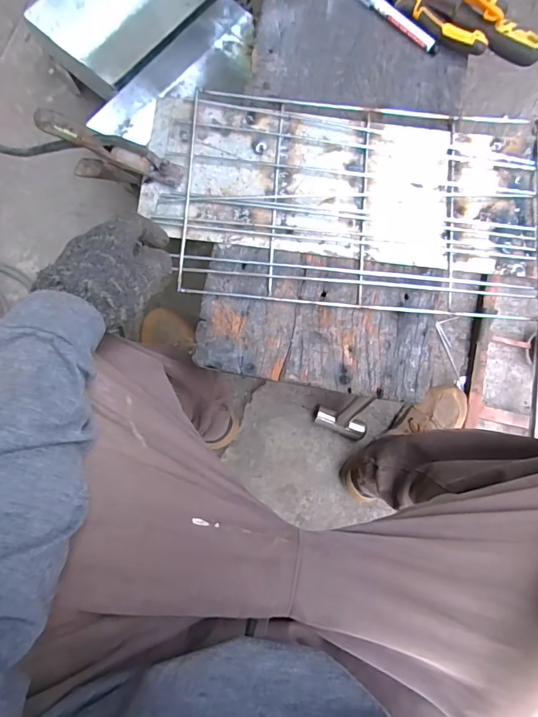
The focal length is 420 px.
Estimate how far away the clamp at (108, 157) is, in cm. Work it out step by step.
Endpoints: (33, 121), (180, 183)
True size ≈ 17.7 cm
Size in pixels = sqrt((180 - 33)^2 + (183 - 121)^2) = 160 px
Distance from the camera = focal length * true size / size in pixels = 420 * 17.7 / 160 = 46.5 cm
